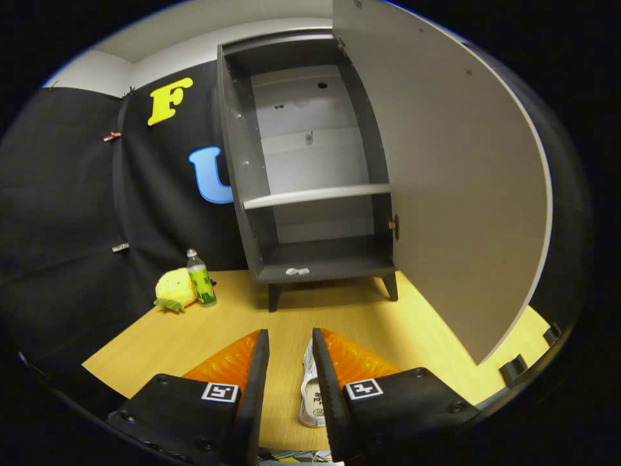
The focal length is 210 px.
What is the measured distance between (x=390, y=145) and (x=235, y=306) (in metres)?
0.622

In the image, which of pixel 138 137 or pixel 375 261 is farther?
pixel 138 137

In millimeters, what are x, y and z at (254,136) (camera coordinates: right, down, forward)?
(-171, -357, 601)

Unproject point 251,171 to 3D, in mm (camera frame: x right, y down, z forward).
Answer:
(-156, -195, 541)

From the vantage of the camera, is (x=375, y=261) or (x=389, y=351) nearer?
(x=389, y=351)

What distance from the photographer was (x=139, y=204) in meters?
0.782

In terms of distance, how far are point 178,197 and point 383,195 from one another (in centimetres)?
82.4

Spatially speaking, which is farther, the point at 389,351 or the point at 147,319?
the point at 147,319

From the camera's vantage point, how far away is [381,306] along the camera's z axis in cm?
50.6

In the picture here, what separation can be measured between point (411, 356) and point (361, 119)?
73.5 cm

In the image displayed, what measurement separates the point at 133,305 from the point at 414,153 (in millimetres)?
1290

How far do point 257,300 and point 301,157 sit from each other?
0.557 m

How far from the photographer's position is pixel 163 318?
481mm

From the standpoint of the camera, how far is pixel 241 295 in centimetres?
63.4

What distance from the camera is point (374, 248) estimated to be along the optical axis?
23.97 inches

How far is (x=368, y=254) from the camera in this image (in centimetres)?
57.4

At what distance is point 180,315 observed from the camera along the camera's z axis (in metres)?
0.506

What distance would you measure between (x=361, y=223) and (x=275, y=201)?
38.2 cm

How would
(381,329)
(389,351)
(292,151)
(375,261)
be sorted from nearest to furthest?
(389,351)
(381,329)
(375,261)
(292,151)

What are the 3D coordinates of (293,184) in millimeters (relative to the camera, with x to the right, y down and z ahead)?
(-57, -193, 721)

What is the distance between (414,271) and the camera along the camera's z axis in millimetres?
355

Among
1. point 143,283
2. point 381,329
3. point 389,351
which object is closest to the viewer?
point 389,351

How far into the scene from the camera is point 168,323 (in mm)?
461
